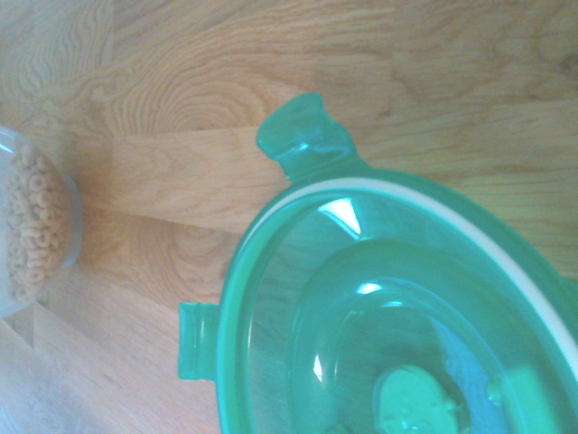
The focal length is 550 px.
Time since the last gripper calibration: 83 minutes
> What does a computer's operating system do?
It manages the computer's hardware and lets other programs run on it.
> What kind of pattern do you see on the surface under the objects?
Wood grain
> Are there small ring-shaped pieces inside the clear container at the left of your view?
Yes, the clear container on the left holds small ring-shaped pieces.
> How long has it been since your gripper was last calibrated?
83 minutes
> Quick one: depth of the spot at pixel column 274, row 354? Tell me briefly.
Roughly 24.1cm from the viewpoint.
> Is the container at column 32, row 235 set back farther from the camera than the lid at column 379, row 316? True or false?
True.
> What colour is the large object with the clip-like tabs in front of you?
It is green.
